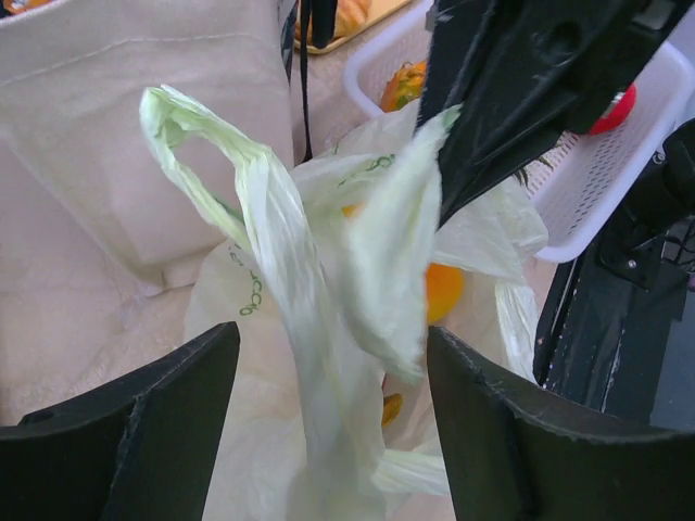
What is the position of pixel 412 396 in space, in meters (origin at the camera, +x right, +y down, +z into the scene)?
(0.052, 0.121, 0.385)

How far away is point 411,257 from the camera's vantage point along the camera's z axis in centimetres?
11.8

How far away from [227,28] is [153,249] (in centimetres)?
18.4

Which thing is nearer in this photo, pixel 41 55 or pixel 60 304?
pixel 41 55

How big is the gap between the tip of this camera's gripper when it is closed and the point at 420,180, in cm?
6.3

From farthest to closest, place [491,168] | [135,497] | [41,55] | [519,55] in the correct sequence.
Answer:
[41,55], [491,168], [519,55], [135,497]

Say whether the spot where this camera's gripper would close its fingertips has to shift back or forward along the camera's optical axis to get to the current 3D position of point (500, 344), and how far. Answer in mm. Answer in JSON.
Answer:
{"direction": "forward", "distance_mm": 81}

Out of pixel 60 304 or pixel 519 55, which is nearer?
pixel 519 55

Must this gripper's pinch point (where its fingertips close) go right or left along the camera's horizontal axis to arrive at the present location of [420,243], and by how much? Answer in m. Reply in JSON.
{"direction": "right", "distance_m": 0.027}

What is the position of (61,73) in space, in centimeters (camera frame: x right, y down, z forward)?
(-13.3, -8.7, 19.0)

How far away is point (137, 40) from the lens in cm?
19.7

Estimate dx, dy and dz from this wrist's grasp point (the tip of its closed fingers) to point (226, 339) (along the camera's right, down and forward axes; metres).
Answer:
(-0.032, -0.001, -0.014)

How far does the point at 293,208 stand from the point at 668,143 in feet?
1.510

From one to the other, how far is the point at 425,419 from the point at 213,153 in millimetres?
284

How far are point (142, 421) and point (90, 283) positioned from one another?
0.349m

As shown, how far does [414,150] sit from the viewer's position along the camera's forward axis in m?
0.116

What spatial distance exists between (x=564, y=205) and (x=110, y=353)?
1.483ft

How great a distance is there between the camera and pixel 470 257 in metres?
0.201

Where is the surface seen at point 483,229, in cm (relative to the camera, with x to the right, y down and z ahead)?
(6.3, -1.7, 20.5)

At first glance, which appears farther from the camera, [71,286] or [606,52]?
[71,286]

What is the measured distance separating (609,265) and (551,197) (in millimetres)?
100

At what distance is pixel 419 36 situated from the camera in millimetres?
429

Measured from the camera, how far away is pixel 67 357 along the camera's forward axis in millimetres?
346

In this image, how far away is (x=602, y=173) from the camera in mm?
435

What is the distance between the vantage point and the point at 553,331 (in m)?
0.437

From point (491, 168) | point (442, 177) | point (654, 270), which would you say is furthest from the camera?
point (654, 270)

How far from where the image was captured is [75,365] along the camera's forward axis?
34.5 centimetres
